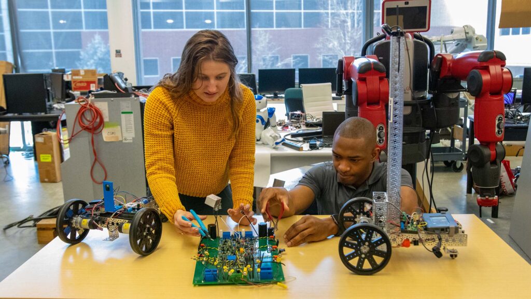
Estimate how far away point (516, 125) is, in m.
3.89
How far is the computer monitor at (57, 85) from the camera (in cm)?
523.4
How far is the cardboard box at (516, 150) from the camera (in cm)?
502.7
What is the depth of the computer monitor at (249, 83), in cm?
579.3
